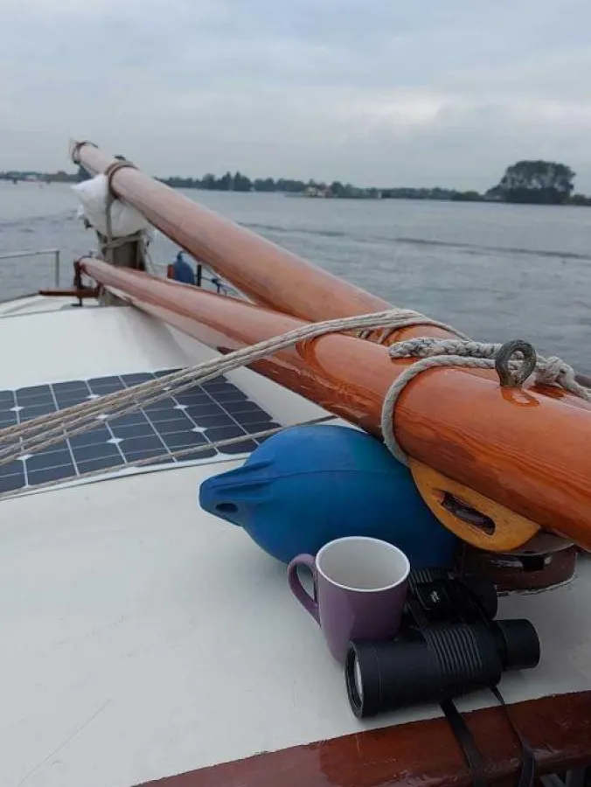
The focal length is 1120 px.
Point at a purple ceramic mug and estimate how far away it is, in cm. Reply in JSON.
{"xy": [354, 589], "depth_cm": 99.1}
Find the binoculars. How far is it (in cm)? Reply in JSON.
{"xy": [439, 647], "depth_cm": 99.1}
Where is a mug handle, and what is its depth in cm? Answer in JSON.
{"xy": [298, 585], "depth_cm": 108.1}
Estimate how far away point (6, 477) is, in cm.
142.9
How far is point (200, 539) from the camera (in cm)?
129.3
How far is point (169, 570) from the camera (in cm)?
123.1
